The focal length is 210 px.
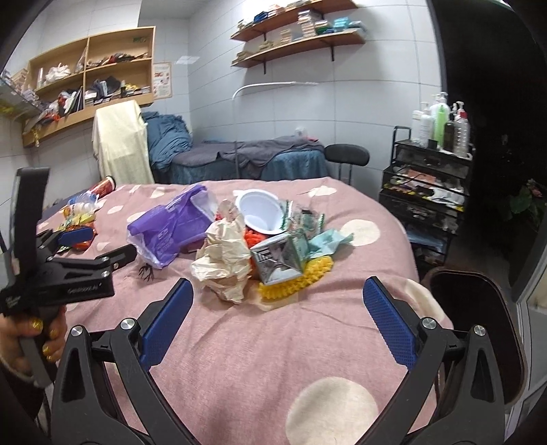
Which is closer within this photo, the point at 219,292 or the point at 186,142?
the point at 219,292

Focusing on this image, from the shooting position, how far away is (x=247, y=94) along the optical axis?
1.765 metres

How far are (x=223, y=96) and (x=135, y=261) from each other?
2301 mm

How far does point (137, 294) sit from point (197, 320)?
0.111 m

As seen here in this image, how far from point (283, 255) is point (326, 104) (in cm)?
142.4

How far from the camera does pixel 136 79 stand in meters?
1.358

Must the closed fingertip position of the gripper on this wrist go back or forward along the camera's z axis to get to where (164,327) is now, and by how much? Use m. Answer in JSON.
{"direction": "back", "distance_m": 0.053}

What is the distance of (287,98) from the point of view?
4.886 feet

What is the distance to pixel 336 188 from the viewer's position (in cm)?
47.4

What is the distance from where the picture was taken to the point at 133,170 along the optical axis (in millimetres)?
1337

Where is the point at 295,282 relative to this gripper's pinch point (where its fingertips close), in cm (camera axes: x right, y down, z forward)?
(1.9, 3.5, 11.0)

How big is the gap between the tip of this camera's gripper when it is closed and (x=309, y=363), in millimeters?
74

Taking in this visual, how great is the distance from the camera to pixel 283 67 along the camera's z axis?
1.375 metres

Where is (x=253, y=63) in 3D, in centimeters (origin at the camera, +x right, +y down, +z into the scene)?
(-21.8, -140.7, 148.6)

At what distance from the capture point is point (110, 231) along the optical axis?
1.448ft

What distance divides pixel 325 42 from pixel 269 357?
158.0 cm

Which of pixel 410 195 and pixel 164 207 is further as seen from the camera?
pixel 410 195

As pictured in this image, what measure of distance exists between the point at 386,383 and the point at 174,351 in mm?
182

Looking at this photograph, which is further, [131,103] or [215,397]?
[131,103]

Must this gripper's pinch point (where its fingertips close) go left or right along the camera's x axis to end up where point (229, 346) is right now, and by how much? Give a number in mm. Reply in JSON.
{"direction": "left", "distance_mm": 42}

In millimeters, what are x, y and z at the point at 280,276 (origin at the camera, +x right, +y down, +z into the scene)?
(3, 56, 210)

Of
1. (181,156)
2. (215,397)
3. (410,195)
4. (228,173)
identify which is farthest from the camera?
(181,156)

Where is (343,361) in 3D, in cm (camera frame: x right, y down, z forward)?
(5.1, 10.9, 13.2)

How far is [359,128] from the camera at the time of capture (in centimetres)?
120.8

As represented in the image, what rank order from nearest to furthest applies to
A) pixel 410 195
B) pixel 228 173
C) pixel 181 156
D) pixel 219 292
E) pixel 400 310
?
pixel 400 310 → pixel 219 292 → pixel 410 195 → pixel 228 173 → pixel 181 156

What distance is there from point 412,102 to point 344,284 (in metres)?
1.234

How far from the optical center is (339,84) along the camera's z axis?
45.56 inches
